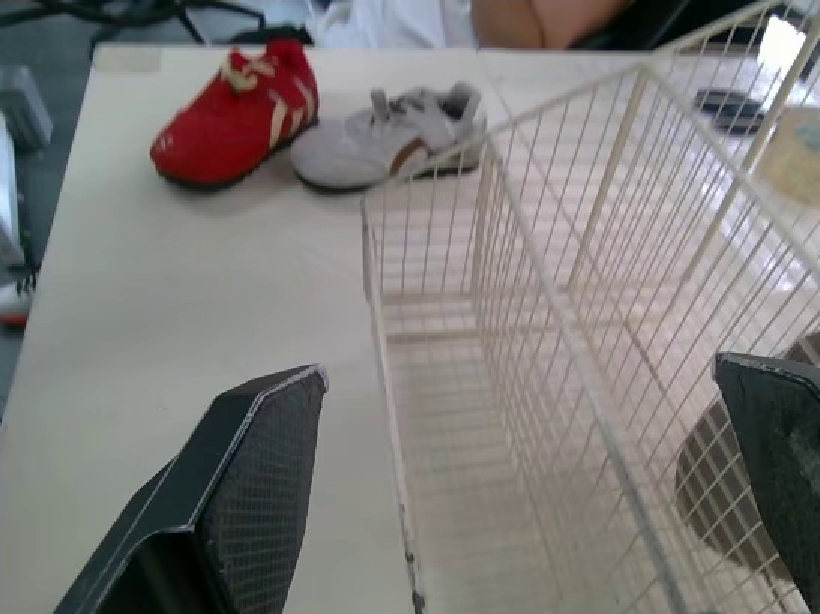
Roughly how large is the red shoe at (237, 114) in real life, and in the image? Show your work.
Real size ≈ 15.2 cm
Opposite edges: (163, 175), (307, 59)
Size in the image = sqrt((307 - 163)^2 + (175 - 59)^2) = 185 px
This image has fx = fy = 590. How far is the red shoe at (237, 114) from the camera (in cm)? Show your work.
Distance = focal length * real size / size in the image = 590 * 15.2 / 185 = 48.5 cm
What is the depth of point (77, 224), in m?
0.41
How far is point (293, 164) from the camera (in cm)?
45.5
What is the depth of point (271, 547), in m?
0.07
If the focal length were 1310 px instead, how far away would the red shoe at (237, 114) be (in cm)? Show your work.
Distance = focal length * real size / size in the image = 1310 * 15.2 / 185 = 107.6 cm
